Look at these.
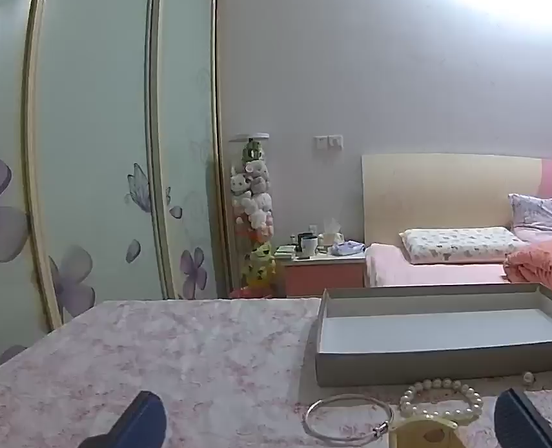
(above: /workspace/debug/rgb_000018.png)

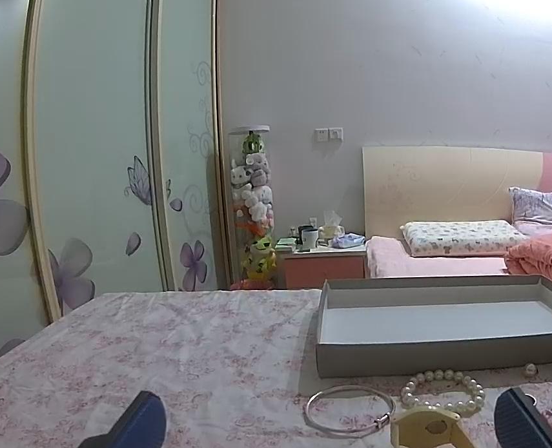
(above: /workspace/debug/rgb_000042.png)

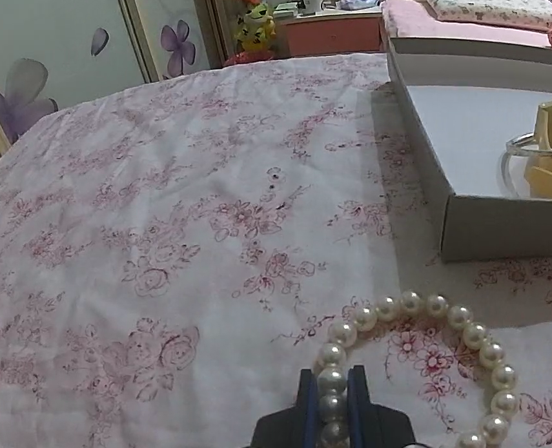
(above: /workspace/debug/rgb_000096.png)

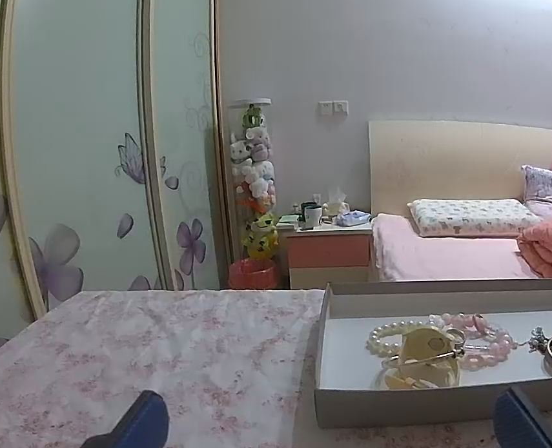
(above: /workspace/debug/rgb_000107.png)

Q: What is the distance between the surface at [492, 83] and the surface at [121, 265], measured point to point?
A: It comes to 2.18 meters.
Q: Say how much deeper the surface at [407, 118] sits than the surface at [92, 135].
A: The surface at [407, 118] sits 0.96 meters further back.
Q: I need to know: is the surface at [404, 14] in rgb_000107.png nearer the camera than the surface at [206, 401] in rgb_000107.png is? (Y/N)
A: N
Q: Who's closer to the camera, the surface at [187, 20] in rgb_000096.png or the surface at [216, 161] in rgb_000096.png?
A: Closer: the surface at [216, 161] in rgb_000096.png
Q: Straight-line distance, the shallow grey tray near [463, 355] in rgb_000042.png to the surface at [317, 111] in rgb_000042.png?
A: My estimate is 2.22 meters.
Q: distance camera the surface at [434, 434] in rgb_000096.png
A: 0.10 meters.
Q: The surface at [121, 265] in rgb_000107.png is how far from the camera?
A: About 1.36 meters.
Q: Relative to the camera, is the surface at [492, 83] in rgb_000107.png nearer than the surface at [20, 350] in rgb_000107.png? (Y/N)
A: N
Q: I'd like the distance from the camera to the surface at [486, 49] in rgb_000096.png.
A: Estimated at 0.27 meters.
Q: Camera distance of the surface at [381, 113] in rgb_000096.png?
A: That's 0.25 meters.
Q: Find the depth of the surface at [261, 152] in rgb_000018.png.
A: Looks like 2.32 meters.
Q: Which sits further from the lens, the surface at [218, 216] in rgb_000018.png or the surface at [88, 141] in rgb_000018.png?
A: It would be the surface at [218, 216] in rgb_000018.png.
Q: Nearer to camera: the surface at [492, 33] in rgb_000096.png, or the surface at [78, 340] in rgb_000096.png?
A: The surface at [78, 340] in rgb_000096.png is nearer the lens.
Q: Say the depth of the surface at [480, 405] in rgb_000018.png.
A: That's 0.27 meters.
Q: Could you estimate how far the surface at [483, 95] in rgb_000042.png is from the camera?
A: About 2.17 meters from the camera.
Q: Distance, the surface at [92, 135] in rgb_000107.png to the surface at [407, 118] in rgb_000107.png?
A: 1.70 meters
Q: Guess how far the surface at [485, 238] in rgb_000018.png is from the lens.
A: Somewhere near 1.94 meters.
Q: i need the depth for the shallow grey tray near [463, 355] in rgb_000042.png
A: Approximately 0.32 meters.
